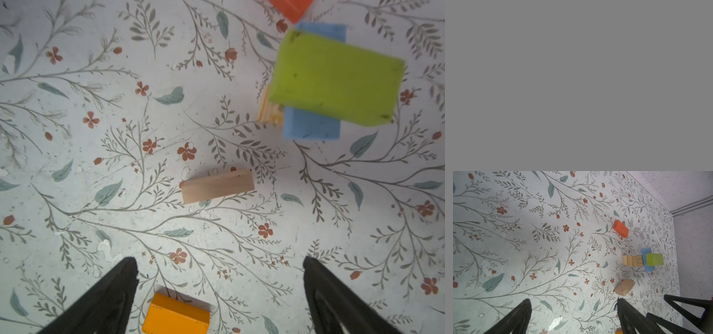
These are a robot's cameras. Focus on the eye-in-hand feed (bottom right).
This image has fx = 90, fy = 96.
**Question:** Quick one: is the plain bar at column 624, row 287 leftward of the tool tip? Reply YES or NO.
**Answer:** NO

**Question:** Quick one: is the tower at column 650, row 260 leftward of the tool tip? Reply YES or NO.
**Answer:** NO

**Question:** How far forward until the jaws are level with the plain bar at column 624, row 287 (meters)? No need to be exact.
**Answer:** 0.13

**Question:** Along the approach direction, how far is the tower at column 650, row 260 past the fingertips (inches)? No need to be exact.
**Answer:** 5

